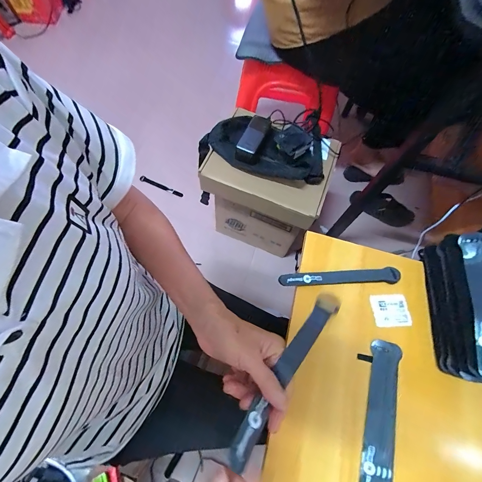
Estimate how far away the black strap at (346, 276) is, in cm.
43.2
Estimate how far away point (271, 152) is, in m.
0.668
